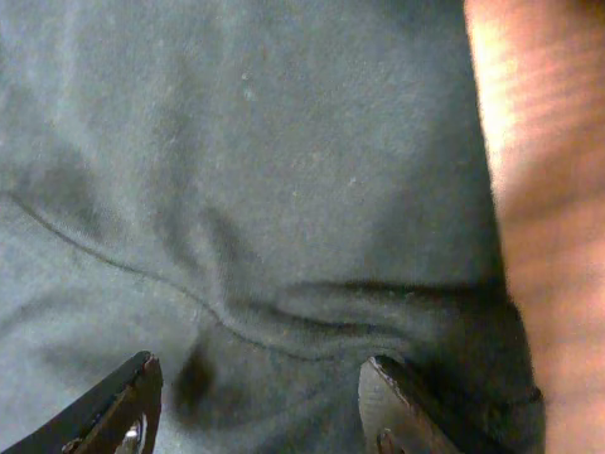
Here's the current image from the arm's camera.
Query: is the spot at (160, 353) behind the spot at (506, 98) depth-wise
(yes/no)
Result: yes
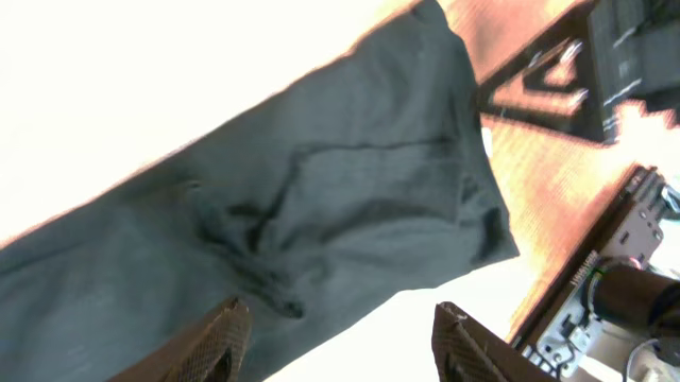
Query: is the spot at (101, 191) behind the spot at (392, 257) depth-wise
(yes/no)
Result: no
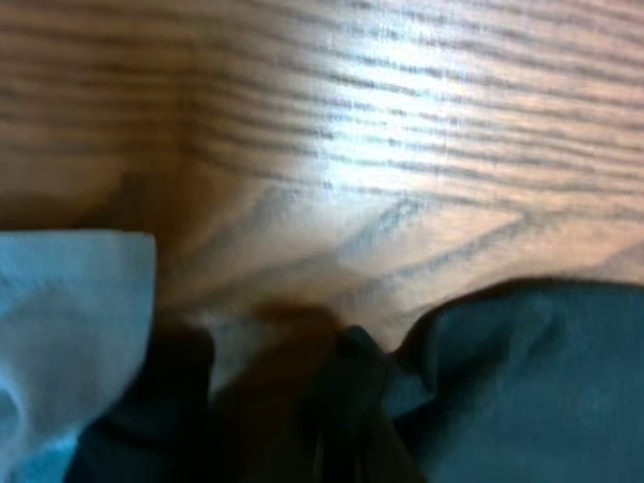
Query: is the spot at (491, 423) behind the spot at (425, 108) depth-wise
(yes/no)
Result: yes
